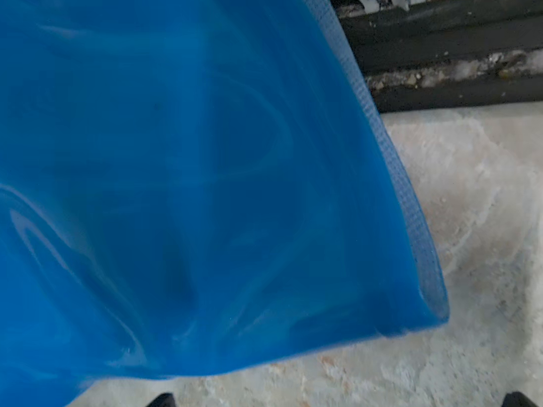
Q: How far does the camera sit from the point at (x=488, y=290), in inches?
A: 4.3
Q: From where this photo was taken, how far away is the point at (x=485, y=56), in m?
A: 0.117
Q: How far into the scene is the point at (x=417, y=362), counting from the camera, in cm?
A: 12.6
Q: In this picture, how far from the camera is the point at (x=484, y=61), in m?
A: 0.117
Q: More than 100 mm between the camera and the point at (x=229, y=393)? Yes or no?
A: yes
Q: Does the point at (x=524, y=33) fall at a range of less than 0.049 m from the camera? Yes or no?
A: no
